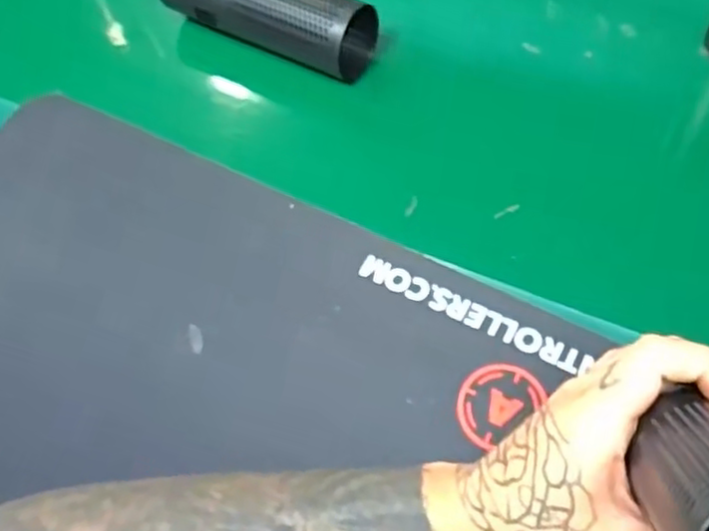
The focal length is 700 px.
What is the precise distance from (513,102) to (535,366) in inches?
9.59

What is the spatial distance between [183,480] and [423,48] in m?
0.38

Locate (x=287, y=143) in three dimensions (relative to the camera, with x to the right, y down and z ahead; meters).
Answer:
(-0.055, -0.102, 0.587)

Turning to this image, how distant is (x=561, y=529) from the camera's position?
27.5 cm

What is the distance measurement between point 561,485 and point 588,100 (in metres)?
0.34

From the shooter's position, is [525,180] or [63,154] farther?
[525,180]

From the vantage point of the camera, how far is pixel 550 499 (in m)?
0.28

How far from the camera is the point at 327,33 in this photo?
48.8cm

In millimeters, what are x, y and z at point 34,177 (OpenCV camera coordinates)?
(-216, -60, 491)

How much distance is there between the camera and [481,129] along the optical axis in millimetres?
552

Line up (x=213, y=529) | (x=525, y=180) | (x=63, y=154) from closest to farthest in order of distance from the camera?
(x=213, y=529)
(x=63, y=154)
(x=525, y=180)

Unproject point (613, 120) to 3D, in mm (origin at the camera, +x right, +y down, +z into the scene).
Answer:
(203, -114, 530)

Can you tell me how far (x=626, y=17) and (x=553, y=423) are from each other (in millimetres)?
369

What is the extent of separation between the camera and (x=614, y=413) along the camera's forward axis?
0.27 metres

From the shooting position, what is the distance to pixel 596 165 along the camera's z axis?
1.786 feet

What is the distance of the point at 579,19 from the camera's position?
524 mm

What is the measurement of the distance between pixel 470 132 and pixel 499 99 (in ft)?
0.12

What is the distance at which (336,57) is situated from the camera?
0.49 m

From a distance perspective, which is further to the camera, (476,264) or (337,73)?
(476,264)

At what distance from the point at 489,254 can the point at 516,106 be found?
0.12 metres

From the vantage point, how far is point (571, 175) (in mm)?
550

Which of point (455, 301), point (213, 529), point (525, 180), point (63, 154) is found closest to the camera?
point (213, 529)

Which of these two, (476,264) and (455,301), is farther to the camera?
(476,264)
